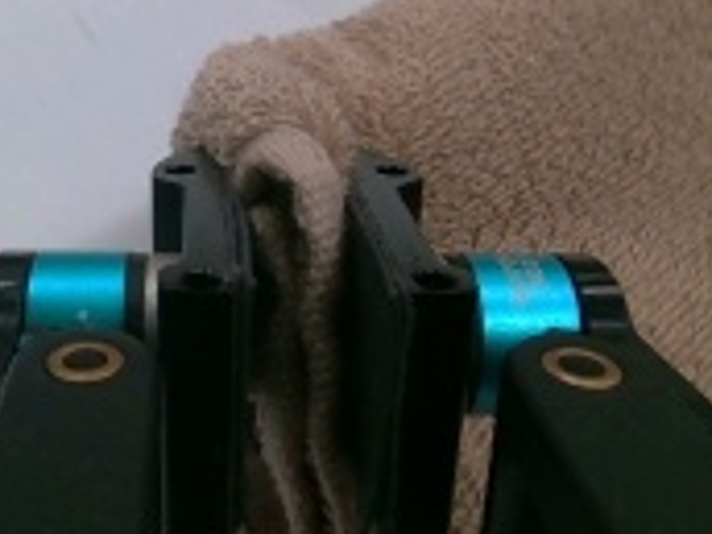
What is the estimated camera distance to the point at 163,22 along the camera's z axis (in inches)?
7.70

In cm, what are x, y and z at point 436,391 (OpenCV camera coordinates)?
(0.7, 1.1, 8.2)

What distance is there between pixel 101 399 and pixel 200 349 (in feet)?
0.05

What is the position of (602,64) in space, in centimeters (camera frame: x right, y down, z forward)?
(4.6, -3.9, 17.8)

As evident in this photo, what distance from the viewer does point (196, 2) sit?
0.657 feet

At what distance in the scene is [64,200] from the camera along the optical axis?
0.550 feet

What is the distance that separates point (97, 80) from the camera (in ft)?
0.60

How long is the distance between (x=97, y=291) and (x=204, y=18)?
0.13 m

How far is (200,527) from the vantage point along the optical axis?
0.09 metres

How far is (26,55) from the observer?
18.3 centimetres

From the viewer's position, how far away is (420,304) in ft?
0.26

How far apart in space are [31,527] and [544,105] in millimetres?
138

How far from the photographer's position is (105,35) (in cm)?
19.0

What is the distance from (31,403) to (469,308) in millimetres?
38

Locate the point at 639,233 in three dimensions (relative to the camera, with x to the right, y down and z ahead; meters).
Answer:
(0.050, -0.007, 0.174)

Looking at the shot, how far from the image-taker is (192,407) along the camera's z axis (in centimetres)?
8.2
